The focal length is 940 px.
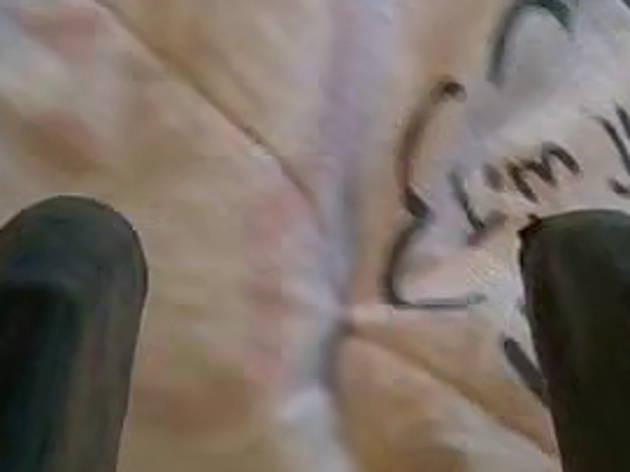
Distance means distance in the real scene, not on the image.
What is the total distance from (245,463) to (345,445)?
23mm

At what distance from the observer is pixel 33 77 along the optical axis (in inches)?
8.55

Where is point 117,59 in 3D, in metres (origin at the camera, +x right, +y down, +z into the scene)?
(-0.045, -0.041, 0.212)

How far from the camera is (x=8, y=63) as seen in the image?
21.9cm

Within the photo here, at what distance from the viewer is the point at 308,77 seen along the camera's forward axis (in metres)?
0.210

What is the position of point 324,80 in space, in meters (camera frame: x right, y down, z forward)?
(0.002, -0.036, 0.210)

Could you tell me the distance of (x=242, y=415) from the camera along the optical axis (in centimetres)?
20.9

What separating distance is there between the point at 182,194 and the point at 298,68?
0.127 feet

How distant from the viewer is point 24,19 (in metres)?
0.219

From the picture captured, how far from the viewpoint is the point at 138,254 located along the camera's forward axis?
10.4cm

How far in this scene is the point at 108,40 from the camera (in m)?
0.213

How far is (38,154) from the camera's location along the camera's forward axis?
21.7 cm

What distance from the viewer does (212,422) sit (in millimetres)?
211

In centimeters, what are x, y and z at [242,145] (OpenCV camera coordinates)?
(-1.6, -2.1, 20.9)
